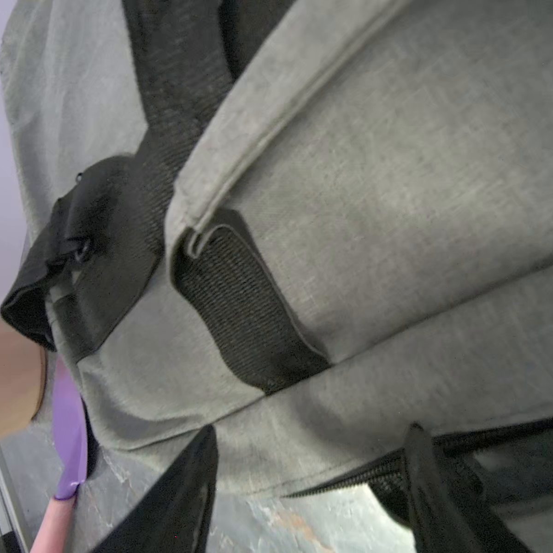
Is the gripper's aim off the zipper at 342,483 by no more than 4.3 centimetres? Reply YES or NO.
YES
